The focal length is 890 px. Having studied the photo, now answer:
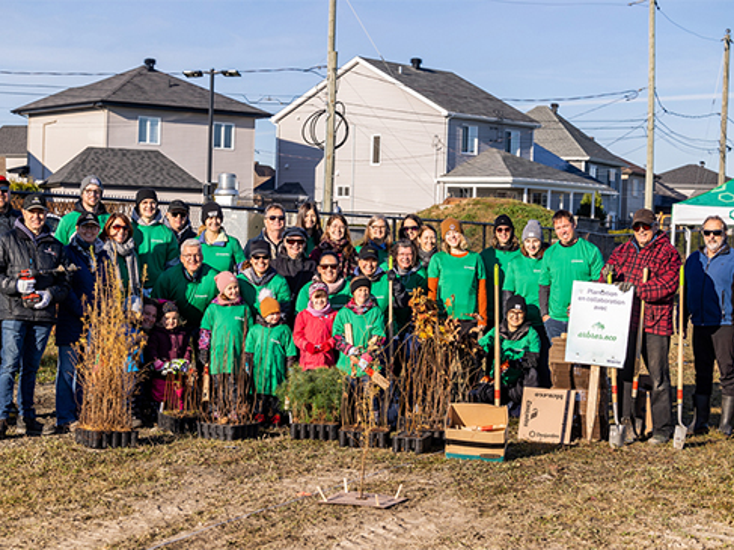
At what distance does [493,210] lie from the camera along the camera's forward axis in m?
32.4

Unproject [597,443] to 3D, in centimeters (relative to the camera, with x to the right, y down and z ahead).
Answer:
(200, 146, 775)

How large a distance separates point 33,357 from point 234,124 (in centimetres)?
3604

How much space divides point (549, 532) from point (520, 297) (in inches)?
144

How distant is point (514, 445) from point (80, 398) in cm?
379

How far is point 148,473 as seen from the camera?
20.7 feet

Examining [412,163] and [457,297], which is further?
[412,163]

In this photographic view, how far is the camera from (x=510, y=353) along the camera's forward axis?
28.5ft

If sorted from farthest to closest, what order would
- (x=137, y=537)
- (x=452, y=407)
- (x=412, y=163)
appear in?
(x=412, y=163), (x=452, y=407), (x=137, y=537)

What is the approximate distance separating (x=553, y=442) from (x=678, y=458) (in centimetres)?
101

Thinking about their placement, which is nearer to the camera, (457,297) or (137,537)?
(137,537)

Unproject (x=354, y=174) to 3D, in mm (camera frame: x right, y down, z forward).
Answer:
(-585, -4890, 43090)

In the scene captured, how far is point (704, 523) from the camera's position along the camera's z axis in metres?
5.42

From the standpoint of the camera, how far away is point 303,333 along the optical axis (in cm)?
795

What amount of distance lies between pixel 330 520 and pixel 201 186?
33.6 m

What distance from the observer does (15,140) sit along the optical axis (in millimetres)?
63167

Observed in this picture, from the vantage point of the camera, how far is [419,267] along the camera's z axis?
8.79 meters

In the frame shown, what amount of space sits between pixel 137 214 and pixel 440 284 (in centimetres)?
305

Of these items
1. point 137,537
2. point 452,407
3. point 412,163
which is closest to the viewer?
point 137,537

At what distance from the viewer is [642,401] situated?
814 centimetres

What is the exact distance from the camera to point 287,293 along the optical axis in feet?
27.1

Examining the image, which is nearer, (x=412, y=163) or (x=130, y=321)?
(x=130, y=321)

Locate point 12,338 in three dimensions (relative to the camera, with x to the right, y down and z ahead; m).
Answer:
(-2.88, 0.51, 7.19)
